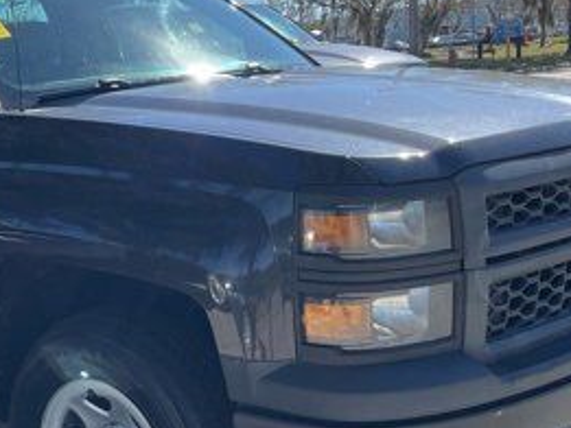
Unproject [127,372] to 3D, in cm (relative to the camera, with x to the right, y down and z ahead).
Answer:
(-41, 42, 293)

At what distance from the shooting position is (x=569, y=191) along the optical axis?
3068 mm

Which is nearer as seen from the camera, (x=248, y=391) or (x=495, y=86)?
(x=248, y=391)

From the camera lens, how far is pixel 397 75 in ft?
12.9

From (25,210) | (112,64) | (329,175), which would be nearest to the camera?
(329,175)

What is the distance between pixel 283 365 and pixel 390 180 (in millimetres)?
507

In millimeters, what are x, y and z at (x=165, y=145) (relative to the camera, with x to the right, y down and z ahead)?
(-309, -178, 2886)

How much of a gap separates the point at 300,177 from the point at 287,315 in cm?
33

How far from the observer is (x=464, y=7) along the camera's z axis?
197 feet

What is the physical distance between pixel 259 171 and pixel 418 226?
1.30ft

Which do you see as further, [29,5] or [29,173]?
[29,5]

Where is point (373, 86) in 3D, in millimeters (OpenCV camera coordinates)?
(270, -401, 3596)

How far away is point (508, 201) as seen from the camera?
287 cm

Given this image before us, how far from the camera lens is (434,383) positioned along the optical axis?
268 cm

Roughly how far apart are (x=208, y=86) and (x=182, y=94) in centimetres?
23

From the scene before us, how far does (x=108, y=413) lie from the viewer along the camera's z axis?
3.13 m

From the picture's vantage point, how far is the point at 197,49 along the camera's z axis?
4166 mm

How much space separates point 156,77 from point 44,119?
689 millimetres

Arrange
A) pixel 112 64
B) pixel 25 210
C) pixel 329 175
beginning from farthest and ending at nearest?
pixel 112 64, pixel 25 210, pixel 329 175

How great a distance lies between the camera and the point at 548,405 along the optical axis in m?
2.89

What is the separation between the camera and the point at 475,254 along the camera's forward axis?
9.07 ft

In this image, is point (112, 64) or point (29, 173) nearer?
point (29, 173)

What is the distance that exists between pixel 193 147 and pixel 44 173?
510mm
